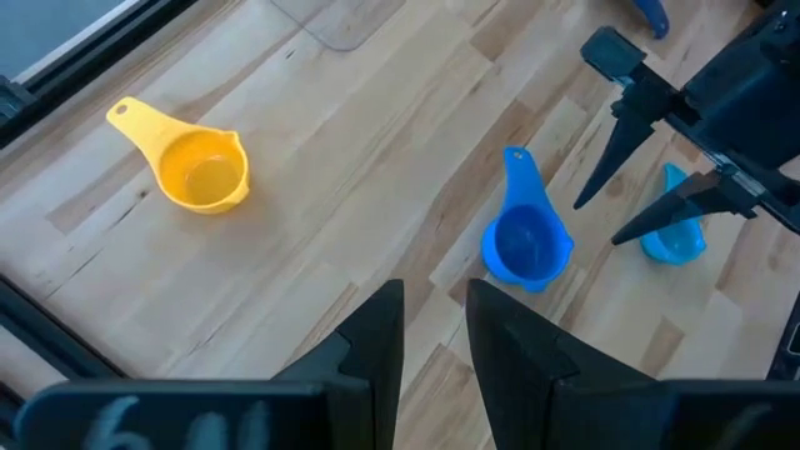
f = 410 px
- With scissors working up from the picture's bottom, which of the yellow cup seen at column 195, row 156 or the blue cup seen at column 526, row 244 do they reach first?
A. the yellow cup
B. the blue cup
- B.
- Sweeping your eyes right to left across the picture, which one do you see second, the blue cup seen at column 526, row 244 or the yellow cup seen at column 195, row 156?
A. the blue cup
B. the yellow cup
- B.
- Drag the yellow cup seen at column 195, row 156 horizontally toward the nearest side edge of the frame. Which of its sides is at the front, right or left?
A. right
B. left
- B.
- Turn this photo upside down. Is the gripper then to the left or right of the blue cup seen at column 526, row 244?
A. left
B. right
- B.
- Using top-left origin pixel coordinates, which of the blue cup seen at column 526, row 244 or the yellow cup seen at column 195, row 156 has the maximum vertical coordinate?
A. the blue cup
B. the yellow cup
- A.
